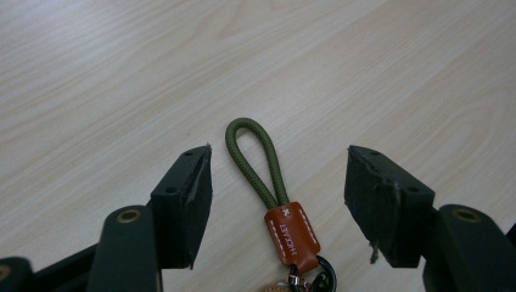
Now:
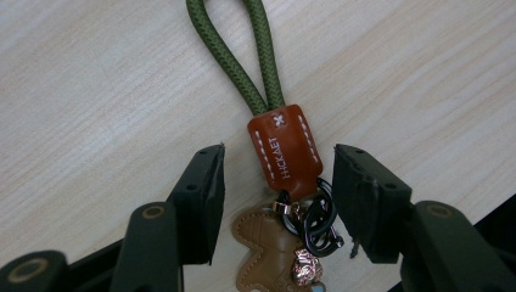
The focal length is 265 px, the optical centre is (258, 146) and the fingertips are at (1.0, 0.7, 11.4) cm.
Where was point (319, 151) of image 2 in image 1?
[316, 235]
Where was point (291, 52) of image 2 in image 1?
[291, 169]
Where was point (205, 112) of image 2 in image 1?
[233, 209]
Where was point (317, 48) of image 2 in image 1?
[307, 165]
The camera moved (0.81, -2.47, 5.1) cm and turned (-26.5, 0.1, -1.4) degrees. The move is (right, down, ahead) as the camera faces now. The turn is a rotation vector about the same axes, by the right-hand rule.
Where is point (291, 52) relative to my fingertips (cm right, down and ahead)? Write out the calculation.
Same point in image 1: (291, 169)
Lens distortion: small, but the shift is too small to rely on once the turn is undone
Depth by eye ≈ 11.9 cm
Right of the camera = (x − centre x) × depth ÷ focal length = (291 − 258) × 11.9 ÷ 265 = 1.5 cm
Down from the camera = (y − centre y) × depth ÷ focal length = (52 − 146) × 11.9 ÷ 265 = -4.2 cm
Offset = (right, down, depth) − fingertips = (1.5, -4.2, 11.9) − (1.0, 0.7, 11.4) = (0.5, -4.9, 0.5) cm
Between the fingers? no
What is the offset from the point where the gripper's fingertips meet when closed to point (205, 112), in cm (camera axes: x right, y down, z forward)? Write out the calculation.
Same point in image 1: (233, 209)
Lens distortion: small
Corrected for the turn = (233, 209) rotated by (26.5, -0.1, 1.4) degrees = (233, 84)
Disparity in x = 233 − 205 = 28 px
Pixels from centre = 233 − 258 = -25 px
Depth = (focal length × move right − pixels from centre × move ahead) ÷ disparity = (265 × 0.81 − (-25) × 5.1) ÷ 28 = (214.65 − (-127.5)) ÷ 28 = 342.15 ÷ 28 = 12.2 cm
Right of the camera = (x − centre x) × depth ÷ focal length = (205 − 258) × 12.2 ÷ 265 = -2.4 cm
Down from the camera = (y − centre y) × depth ÷ focal length = (112 − 146) × 12.2 ÷ 265 = -1.6 cm
Offset = (right, down, depth) − fingertips = (-2.4, -1.6, 12.2) − (1.0, 0.7, 11.4) = (-3.4, -2.3, 0.8) cm
Between the fingers? no
